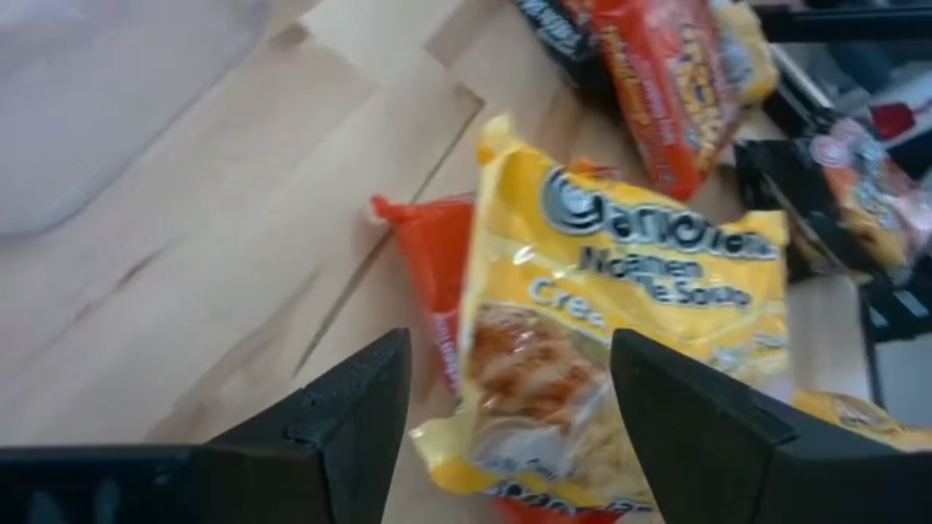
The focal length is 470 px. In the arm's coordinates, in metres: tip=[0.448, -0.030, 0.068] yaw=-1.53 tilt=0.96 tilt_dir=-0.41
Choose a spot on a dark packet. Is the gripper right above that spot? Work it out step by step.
Dark packet: pixel (564, 34)
Spot straight below the gripper: (456, 373)
Gap right in the image ≈ 0.080 m
Gap up in the image ≈ 0.219 m
Image right, in the arm's axes = (cos(yaw), sin(yaw)) = (cos(-1.53), sin(-1.53)) = (0.041, -0.999)
Image up, in the arm's axes = (-sin(yaw), cos(yaw)) = (0.999, 0.041)
Move = gap right × image right + gap up × image up = 0.080 × (0.041, -0.999) + 0.219 × (0.999, 0.041) = (0.222, -0.071) m
Target = tip + move = (0.448, -0.030) + (0.222, -0.071) = (0.670, -0.101) m
Distance to move = √(0.222² + (-0.071)²) = 0.233 m
Lined up (within 0.02 m)? 0.233 ≥ 0.02, so no
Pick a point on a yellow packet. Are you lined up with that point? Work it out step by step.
Yellow packet: pixel (597, 259)
Spot straight below the gripper: (456, 373)
Gap right in the image ≈ 0.039 m
Gap up in the image ≈ 0.037 m
Image right, in the arm's axes = (cos(yaw), sin(yaw)) = (cos(-1.53), sin(-1.53)) = (0.041, -0.999)
Image up, in the arm's axes = (-sin(yaw), cos(yaw)) = (0.999, 0.041)
Move = gap right × image right + gap up × image up = 0.039 × (0.041, -0.999) + 0.037 × (0.999, 0.041) = (0.039, -0.037) m
Target = tip + move = (0.448, -0.030) + (0.039, -0.037) = (0.487, -0.067) m
Distance to move = √(0.039² + (-0.037)²) = 0.054 m
Lined up (within 0.02 m)? 0.054 ≥ 0.02, so no
